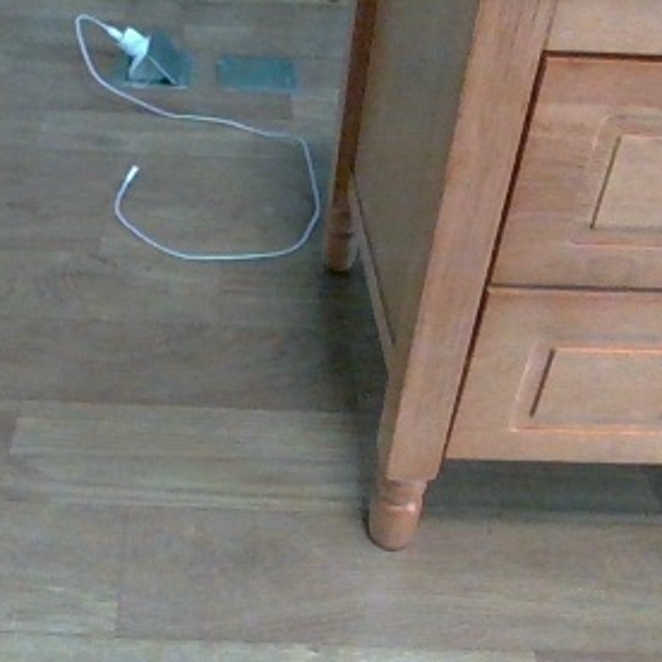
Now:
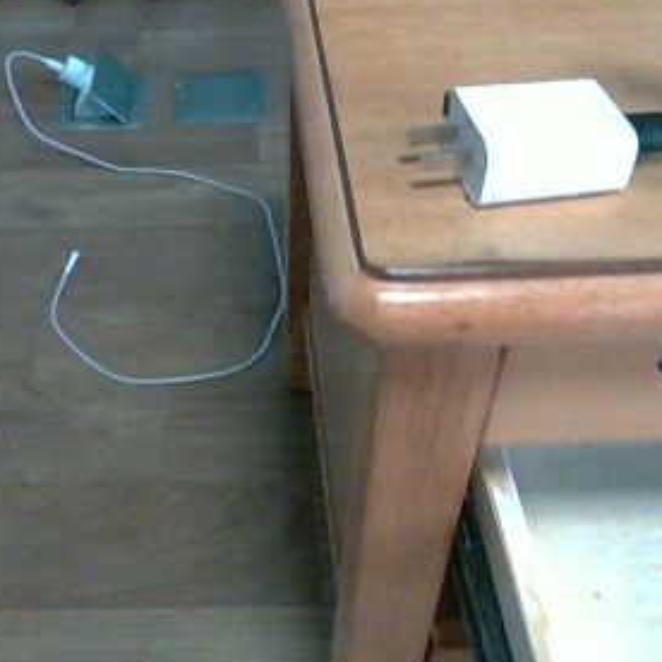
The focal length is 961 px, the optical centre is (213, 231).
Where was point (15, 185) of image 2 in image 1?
[79, 119]
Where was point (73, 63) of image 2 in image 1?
[130, 33]
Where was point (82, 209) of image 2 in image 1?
[139, 141]
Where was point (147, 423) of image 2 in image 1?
[202, 286]
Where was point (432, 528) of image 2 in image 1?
[503, 135]
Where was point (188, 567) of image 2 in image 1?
[242, 383]
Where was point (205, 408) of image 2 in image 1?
[252, 279]
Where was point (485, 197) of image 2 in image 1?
out of view
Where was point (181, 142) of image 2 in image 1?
[225, 99]
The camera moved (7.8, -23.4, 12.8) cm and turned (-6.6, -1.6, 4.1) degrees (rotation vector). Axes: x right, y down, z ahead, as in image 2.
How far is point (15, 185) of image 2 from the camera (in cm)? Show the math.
In image 1: (79, 119)
Lens distortion: small
With the camera's turn undone = (79, 119) rotated by (6.6, 1.6, -4.1) degrees = (92, 15)
Shift in y = 15 - 185 = -170 px
Pixels from centre = 15 - 231 = -216 px
Depth = (focal length · move down - pixels from centre · move ahead) / shift = (961 · (-23.4) - (-216) · 12.8) / (-170) = (-22487.4 - (-2764.8)) / (-170) = -19722.6 / (-170) = 116.0 cm
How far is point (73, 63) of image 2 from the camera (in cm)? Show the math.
In image 1: (130, 33)
Lens distortion: small
With the camera's turn undone = (130, 33) rotated by (6.6, 1.6, -4.1) degrees = (136, -79)
Shift in y = -79 - 63 = -142 px
Pixels from centre = -79 - 231 = -310 px
Depth = (focal length · move down - pixels from centre · move ahead) / shift = (961 · (-23.4) - (-310) · 12.8) / (-142) = (-22487.4 - (-3968)) / (-142) = -18519.4 / (-142) = 130.4 cm
